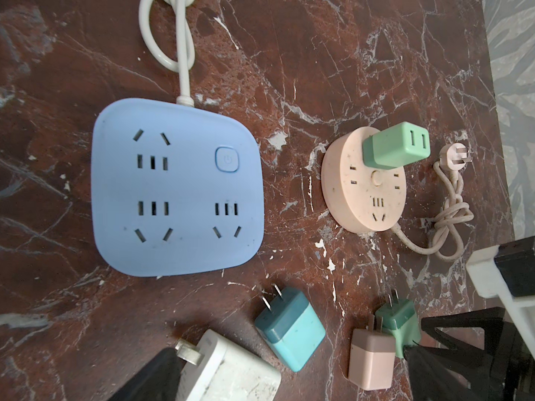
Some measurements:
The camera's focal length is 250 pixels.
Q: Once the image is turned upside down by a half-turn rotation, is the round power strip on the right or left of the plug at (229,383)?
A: left
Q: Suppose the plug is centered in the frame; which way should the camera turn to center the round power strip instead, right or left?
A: right
